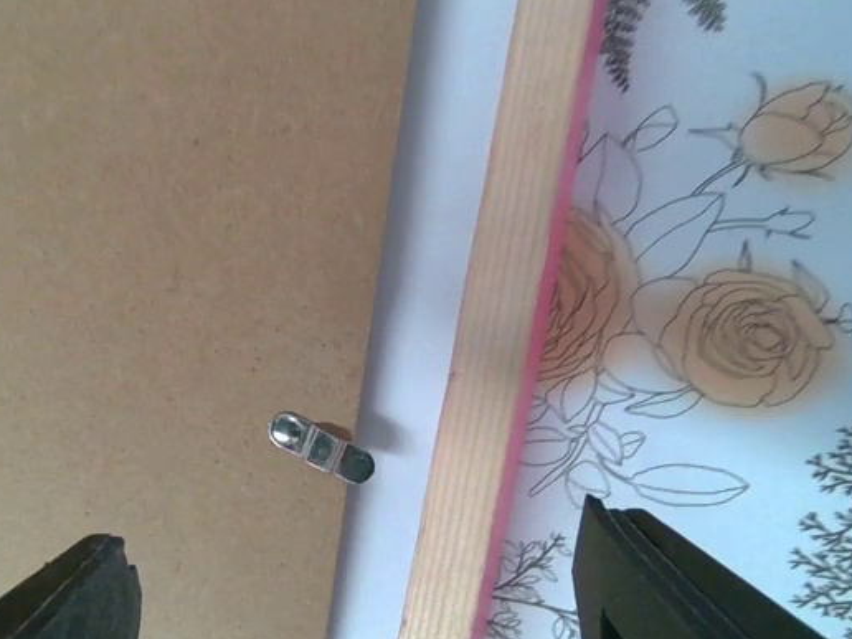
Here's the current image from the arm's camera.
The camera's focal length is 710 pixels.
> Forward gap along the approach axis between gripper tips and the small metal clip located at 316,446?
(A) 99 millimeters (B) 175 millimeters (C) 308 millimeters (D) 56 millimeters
(D) 56 millimeters
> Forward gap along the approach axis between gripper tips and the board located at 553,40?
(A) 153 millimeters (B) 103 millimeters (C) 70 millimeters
(C) 70 millimeters
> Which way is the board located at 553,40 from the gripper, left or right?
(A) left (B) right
(B) right
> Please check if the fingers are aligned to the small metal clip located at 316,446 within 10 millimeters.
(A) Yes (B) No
(B) No
